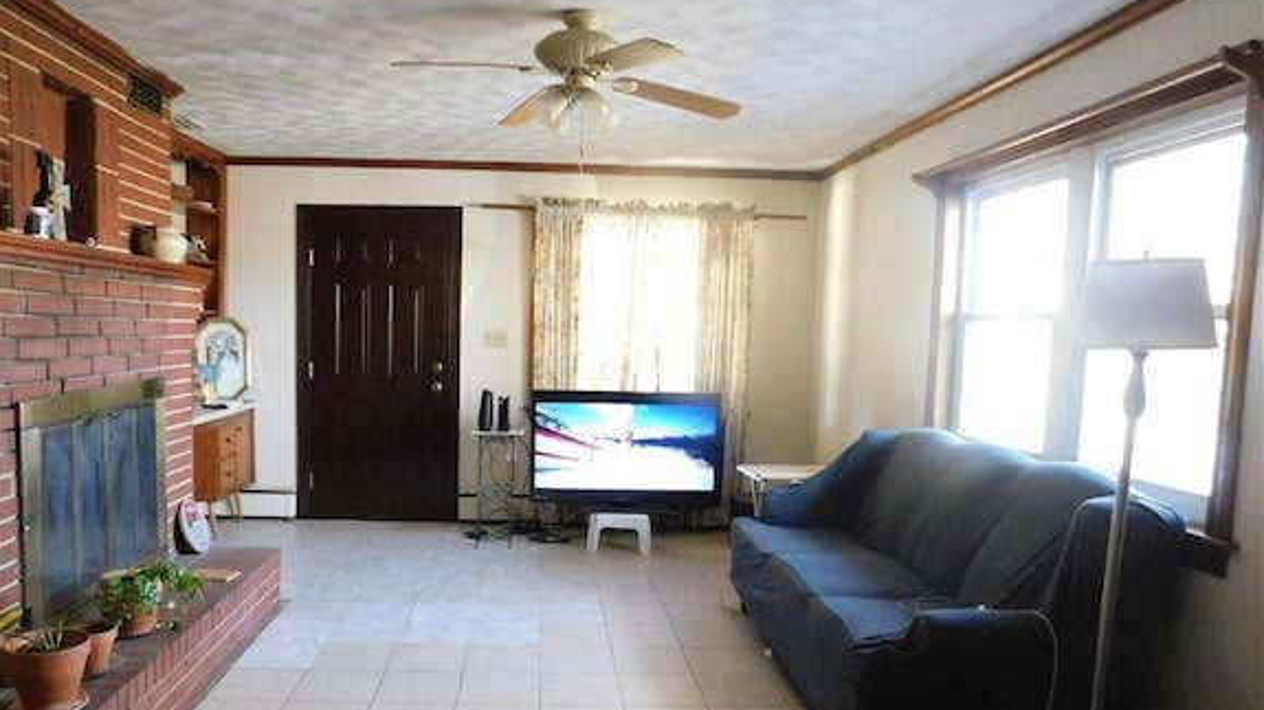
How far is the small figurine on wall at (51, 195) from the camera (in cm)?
280.7
